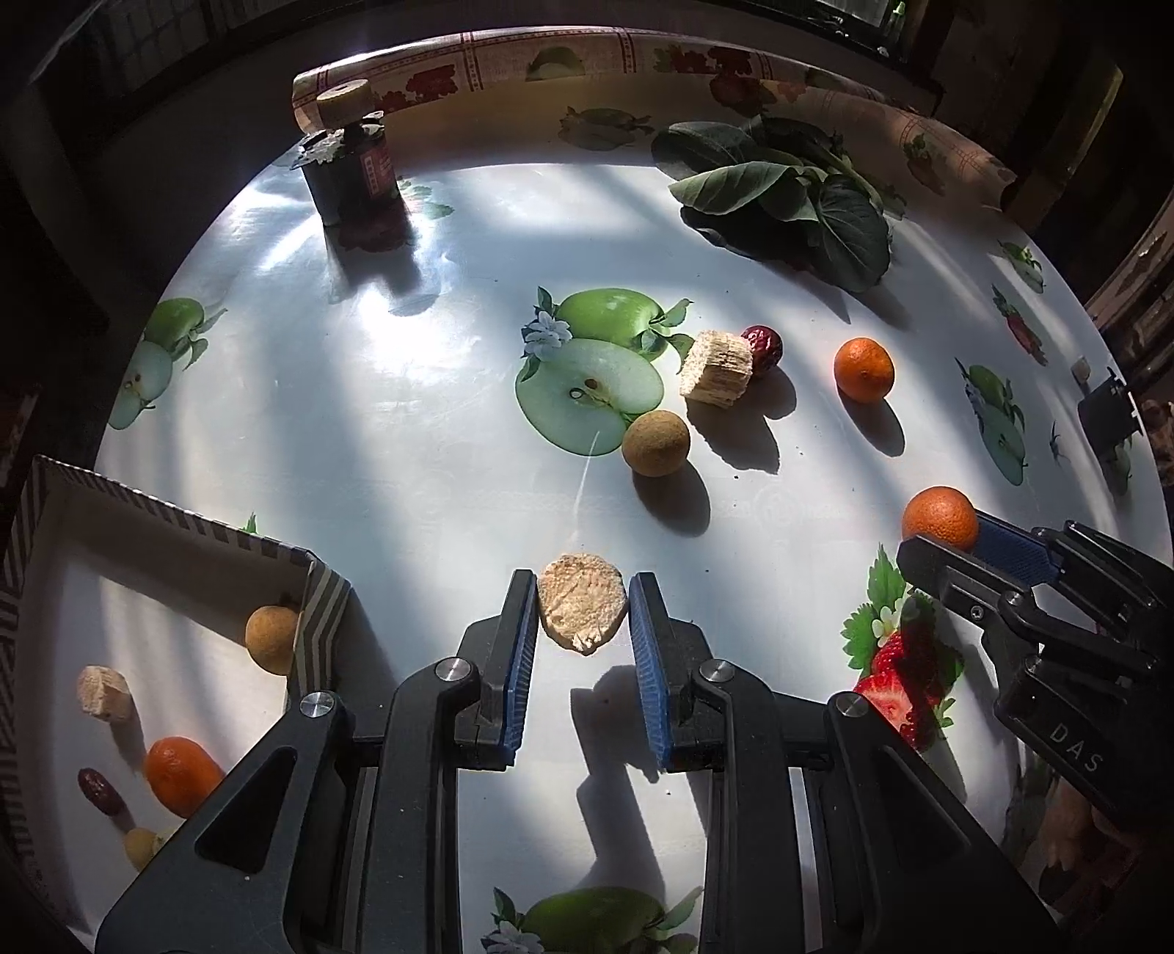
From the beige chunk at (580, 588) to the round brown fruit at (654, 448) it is 6 cm.
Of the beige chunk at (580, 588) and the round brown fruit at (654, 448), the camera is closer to the beige chunk.
